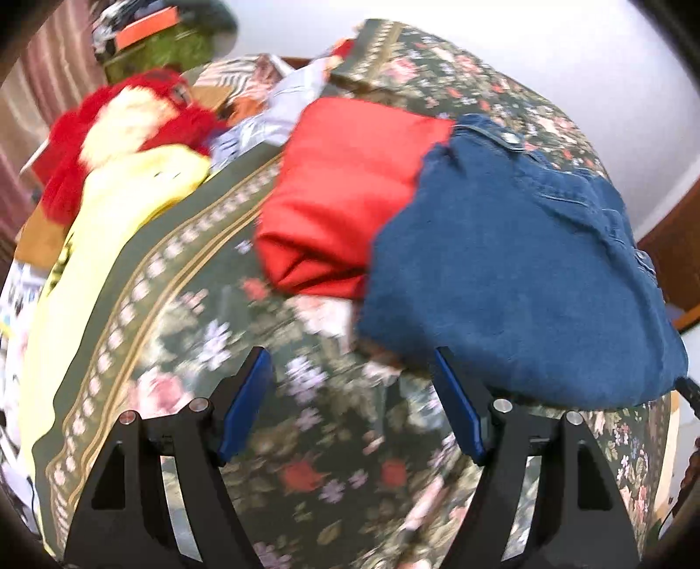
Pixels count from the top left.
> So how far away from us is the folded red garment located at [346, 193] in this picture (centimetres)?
~16.6 centimetres.
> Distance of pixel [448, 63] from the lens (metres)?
~0.320 metres.
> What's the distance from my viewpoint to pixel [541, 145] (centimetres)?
~33.6 centimetres.
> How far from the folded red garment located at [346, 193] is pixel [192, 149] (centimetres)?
~26.2 centimetres.
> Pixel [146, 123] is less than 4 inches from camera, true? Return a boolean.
False
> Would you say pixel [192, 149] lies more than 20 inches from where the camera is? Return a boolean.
False
